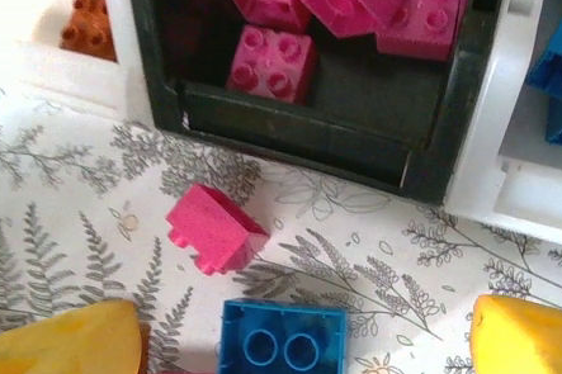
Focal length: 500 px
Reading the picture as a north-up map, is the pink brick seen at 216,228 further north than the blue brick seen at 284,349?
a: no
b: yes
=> b: yes
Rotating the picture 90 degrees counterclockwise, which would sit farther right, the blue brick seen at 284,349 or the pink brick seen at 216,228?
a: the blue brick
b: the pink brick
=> a: the blue brick
